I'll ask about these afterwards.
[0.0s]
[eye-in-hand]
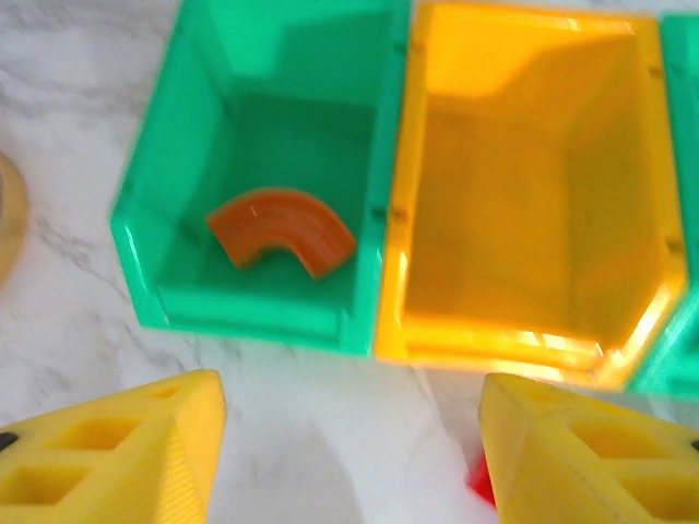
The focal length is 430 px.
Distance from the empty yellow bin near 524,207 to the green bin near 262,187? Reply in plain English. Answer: It's about 16.5 centimeters.
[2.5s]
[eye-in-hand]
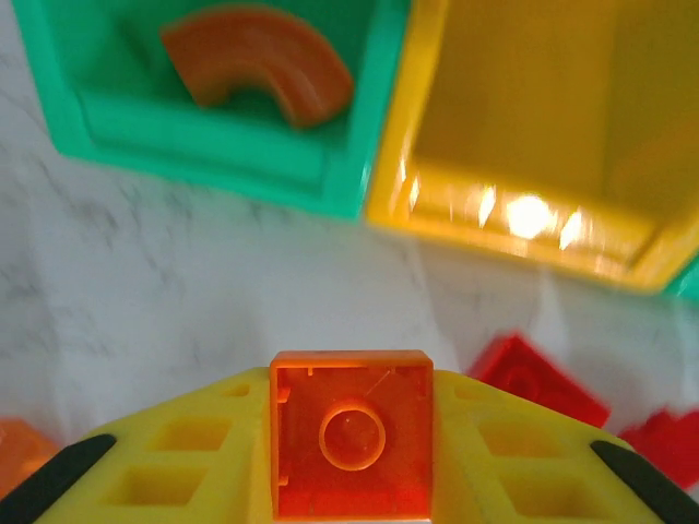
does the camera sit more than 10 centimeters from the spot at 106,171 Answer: Yes
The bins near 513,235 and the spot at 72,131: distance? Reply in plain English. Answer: Straight line: 16.9 centimeters.
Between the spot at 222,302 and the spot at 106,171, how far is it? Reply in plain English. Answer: Around 8.1 centimeters, point to point.
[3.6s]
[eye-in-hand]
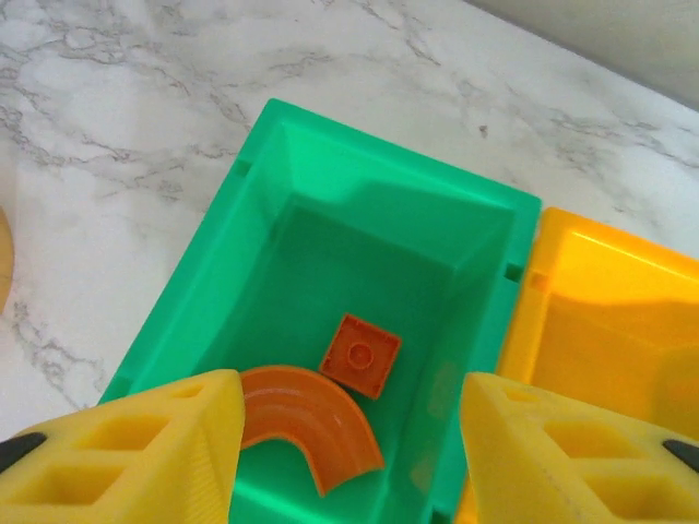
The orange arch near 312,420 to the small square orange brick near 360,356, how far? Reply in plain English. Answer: Straight line: 3.8 centimeters.
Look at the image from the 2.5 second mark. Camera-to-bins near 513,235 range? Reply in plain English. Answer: About 16.2 centimeters.
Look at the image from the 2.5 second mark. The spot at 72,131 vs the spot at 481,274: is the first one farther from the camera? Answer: No
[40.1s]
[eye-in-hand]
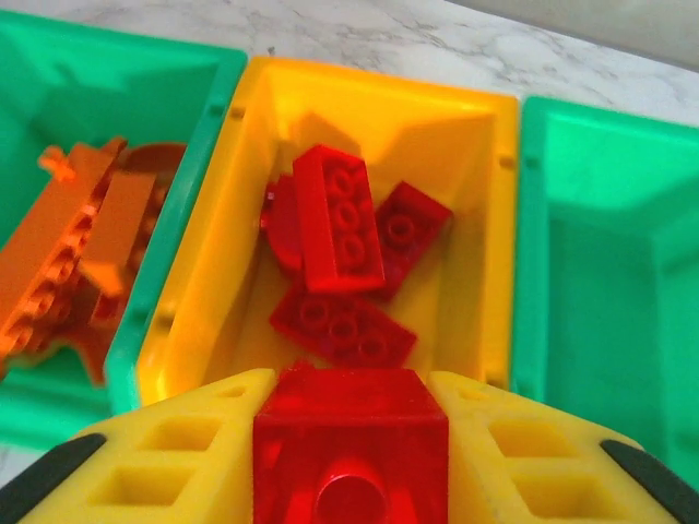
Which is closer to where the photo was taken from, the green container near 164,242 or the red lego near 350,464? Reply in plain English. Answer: Should be the red lego.
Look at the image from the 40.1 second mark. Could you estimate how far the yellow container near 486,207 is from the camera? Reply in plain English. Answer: I'd estimate 17.0 centimeters.
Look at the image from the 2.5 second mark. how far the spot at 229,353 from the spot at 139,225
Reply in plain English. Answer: Around 7.0 centimeters.
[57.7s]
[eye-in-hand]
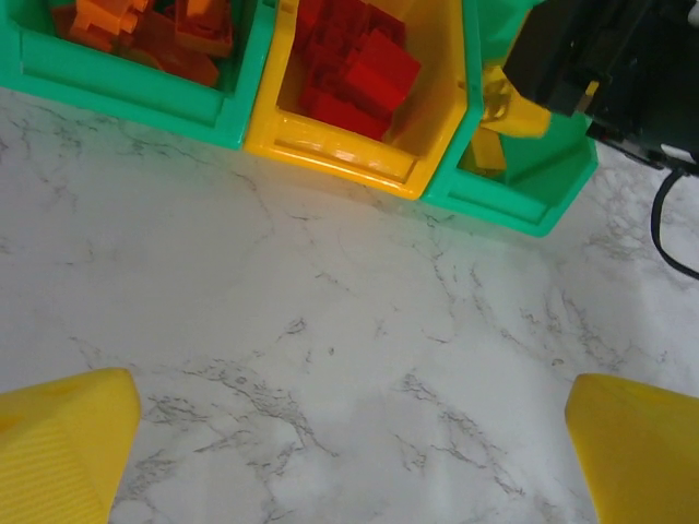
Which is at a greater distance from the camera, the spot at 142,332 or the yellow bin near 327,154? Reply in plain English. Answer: The farther one is the yellow bin near 327,154.
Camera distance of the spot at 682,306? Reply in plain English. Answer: 45.1 centimeters.
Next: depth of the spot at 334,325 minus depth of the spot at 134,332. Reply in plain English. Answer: by 5.0 centimeters
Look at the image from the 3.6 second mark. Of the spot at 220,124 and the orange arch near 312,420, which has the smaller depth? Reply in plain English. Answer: The orange arch near 312,420, I think.
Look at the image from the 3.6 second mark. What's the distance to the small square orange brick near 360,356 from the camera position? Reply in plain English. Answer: The camera is 21.1 centimeters from the small square orange brick near 360,356.
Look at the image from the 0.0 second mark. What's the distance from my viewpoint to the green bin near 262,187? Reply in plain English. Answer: 27.3 centimeters.
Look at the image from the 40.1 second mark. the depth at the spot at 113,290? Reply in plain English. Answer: I'd say 18.5 centimeters.
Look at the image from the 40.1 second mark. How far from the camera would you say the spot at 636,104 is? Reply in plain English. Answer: Maybe 28.4 centimeters.
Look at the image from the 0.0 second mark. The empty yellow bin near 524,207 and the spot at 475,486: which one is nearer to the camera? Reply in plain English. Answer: The spot at 475,486 is closer.
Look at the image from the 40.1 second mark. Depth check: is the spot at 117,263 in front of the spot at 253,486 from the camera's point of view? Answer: No
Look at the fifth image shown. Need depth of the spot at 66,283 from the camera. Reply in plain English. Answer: The depth is 21.4 centimeters.
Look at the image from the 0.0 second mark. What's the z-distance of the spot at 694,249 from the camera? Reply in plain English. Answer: Maybe 17.2 centimeters.
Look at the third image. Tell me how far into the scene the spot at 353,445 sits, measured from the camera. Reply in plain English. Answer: Close to 19.4 centimeters.
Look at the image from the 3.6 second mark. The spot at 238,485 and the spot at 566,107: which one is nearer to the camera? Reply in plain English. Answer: The spot at 238,485 is nearer the lens.
